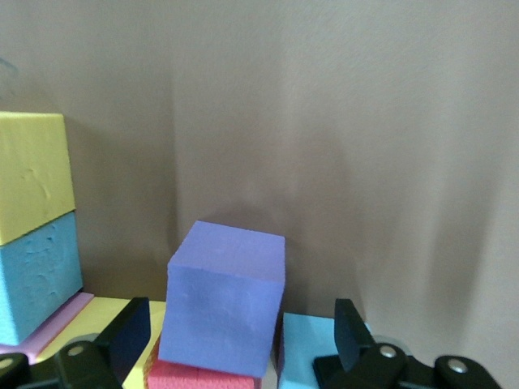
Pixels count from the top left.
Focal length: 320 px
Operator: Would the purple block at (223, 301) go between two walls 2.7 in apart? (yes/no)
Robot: yes
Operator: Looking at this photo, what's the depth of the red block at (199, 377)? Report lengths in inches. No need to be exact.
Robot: 7 in
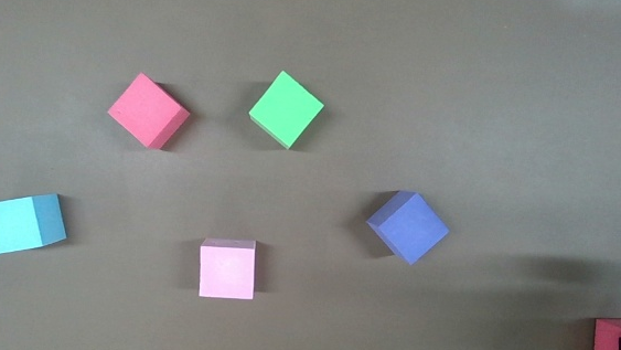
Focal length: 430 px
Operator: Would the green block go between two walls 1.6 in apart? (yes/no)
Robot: no
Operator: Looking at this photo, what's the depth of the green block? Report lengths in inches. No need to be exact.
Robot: 19 in
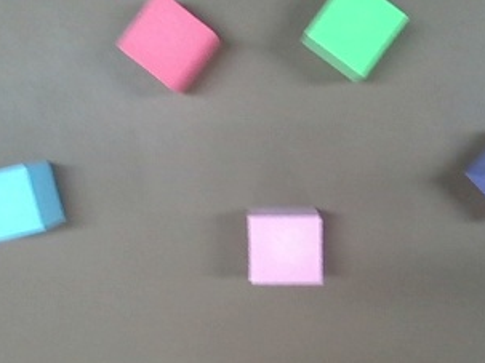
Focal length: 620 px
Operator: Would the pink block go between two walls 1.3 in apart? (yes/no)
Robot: no
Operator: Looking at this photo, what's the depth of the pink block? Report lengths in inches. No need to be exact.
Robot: 21 in
